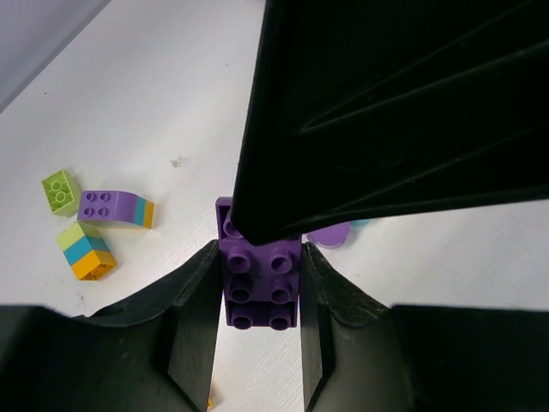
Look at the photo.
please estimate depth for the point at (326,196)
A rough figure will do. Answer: 7 cm, roughly.
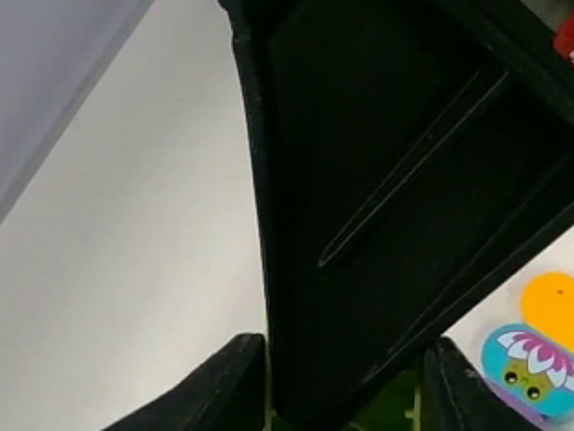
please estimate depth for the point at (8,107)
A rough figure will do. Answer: 64 cm, roughly.
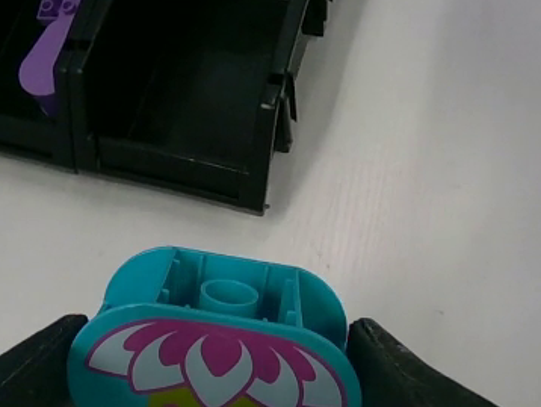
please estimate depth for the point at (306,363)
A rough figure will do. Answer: 11 cm, roughly.
